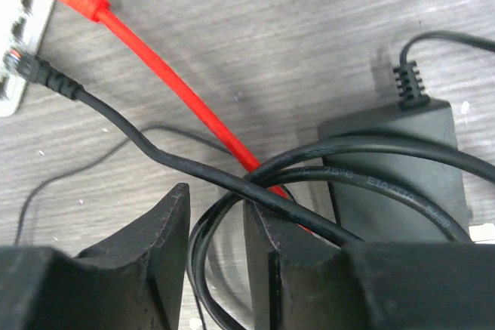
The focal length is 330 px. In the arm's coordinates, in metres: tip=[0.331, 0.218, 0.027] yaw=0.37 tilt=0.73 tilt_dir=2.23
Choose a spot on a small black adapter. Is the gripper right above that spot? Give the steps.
Small black adapter: at (382, 220)
Going straight down, the gripper lands at: (215, 194)
Error right in the picture ≈ 0.067 m
Error up in the picture ≈ 0.000 m
Picture right, in the arm's axes = (cos(yaw), sin(yaw)) = (cos(0.37), sin(0.37)) = (0.932, 0.362)
Picture up, in the arm's axes = (-sin(yaw), cos(yaw)) = (-0.362, 0.932)
Move = error right * picture right + error up * picture up = 0.067 * (0.932, 0.362) + 0.000 * (-0.362, 0.932) = (0.062, 0.024) m
Goal = tip + move = (0.331, 0.218) + (0.062, 0.024) = (0.393, 0.242) m
Length of the move = sqrt(0.062^2 + 0.024^2) = 0.066 m
Lined up (within 0.02 m)? 0.066 >= 0.02, so no
